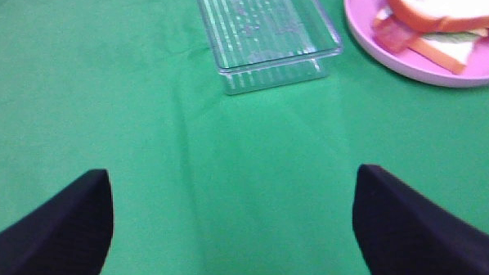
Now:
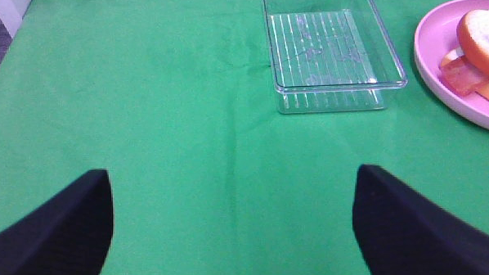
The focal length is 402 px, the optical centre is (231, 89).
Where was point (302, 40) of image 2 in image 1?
[238, 17]
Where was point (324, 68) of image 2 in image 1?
[264, 43]
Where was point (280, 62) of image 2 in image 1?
[220, 43]
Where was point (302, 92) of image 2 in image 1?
[246, 70]
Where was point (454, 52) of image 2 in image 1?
[383, 12]
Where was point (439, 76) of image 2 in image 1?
[372, 37]
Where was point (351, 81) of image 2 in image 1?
[291, 53]
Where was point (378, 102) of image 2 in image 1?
[319, 71]
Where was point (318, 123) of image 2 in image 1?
[265, 98]
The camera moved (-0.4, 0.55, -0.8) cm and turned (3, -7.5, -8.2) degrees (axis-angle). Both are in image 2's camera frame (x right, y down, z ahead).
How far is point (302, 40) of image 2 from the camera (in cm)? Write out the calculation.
Match in image 1: (238, 17)
Lens distortion: small
With the camera's turn undone = (238, 17) rotated by (-3, 7.5, 8.2) degrees = (299, 43)
Shift in x = 299 - 302 = -3 px, too small to triangulate
Estimated depth ≈ 51.8 cm
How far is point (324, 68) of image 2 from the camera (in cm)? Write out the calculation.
Match in image 1: (264, 43)
Lens distortion: small
With the camera's turn undone = (264, 43) rotated by (-3, 7.5, 8.2) degrees = (322, 73)
Shift in y = 73 - 68 = 5 px, too small to triangulate
Estimated depth ≈ 48.5 cm
